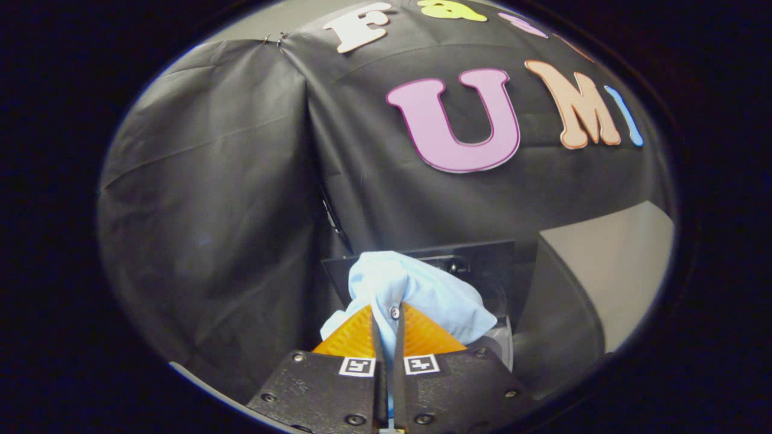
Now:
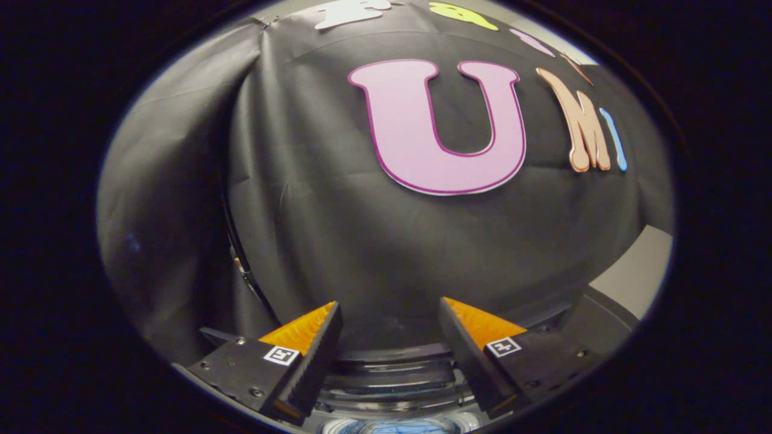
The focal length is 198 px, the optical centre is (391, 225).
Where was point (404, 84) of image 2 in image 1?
[424, 101]
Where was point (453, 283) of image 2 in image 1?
[478, 232]
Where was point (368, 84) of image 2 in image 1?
[401, 103]
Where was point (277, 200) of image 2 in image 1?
[359, 184]
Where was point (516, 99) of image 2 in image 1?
[508, 97]
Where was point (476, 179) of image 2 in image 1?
[484, 160]
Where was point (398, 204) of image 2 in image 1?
[435, 180]
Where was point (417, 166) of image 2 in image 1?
[443, 156]
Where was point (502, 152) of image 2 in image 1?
[500, 141]
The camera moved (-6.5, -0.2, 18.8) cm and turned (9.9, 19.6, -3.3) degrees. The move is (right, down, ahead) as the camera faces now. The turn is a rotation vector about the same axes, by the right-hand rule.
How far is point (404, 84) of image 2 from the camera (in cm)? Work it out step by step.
In image 1: (424, 101)
Lens distortion: too large to triangulate
Depth ≈ 24.4 cm
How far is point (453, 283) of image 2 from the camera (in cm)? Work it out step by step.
In image 1: (478, 232)
Lens distortion: too large to triangulate
Depth ≈ 34.5 cm
